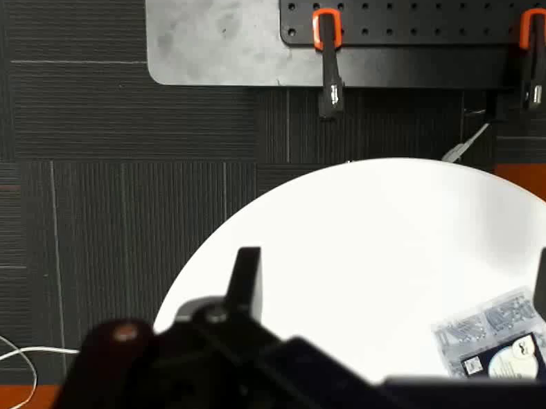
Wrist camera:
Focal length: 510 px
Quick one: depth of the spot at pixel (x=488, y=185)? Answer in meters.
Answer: 0.558 m
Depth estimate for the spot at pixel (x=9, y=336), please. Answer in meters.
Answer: 1.323 m
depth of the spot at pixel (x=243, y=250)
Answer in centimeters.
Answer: 15.0 cm
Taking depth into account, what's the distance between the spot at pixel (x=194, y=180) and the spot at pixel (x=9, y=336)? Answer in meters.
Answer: 0.624 m
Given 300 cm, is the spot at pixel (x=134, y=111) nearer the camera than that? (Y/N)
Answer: Y
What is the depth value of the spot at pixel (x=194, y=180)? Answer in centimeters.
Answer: 123.3 cm
